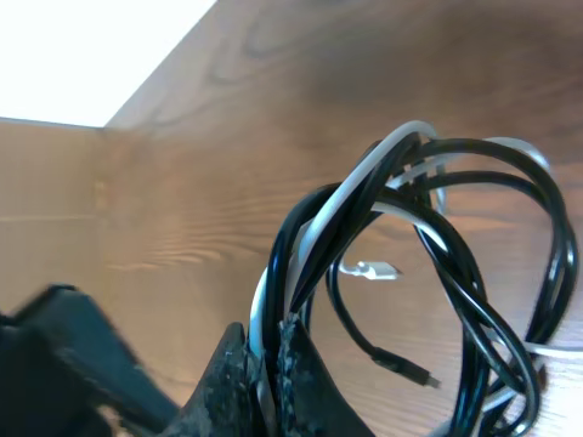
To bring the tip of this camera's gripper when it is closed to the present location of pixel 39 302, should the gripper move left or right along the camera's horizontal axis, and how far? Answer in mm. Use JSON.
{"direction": "left", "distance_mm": 92}

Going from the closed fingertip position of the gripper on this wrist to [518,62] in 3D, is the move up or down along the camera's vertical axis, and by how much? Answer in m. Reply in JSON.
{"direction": "up", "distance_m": 0.134}

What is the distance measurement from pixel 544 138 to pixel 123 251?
0.77 m

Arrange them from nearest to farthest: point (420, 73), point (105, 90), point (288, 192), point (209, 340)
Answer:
point (420, 73), point (288, 192), point (209, 340), point (105, 90)

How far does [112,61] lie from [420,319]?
62.3 centimetres

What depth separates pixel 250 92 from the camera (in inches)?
18.52

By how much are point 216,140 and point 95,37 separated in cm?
26.2

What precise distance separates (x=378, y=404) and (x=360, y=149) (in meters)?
0.22

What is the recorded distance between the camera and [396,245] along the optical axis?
330 millimetres

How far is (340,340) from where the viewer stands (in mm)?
377

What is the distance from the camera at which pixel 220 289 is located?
529 millimetres

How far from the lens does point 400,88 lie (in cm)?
32.4

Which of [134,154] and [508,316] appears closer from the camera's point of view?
[508,316]

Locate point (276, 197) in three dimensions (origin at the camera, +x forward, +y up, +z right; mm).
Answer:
(440, 24, -18)

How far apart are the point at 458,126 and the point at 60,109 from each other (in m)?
0.81

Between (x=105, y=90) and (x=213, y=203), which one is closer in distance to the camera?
(x=213, y=203)

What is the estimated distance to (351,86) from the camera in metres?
0.36

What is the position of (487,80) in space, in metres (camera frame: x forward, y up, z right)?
(0.276, 0.093, 0.131)

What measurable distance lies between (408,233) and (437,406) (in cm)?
13.2

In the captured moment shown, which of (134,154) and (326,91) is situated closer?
(326,91)

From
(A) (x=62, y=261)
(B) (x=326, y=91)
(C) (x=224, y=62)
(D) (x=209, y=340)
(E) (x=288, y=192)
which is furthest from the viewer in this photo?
(A) (x=62, y=261)

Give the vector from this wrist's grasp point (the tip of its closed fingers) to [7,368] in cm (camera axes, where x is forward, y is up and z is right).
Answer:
(3.0, -1.7, -8.7)

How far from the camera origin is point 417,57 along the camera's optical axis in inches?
12.31

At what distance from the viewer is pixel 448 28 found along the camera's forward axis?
294mm

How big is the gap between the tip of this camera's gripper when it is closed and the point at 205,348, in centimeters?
50.5

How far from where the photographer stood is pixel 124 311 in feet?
2.67

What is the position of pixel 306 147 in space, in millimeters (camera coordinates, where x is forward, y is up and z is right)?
(403, 72, 14)
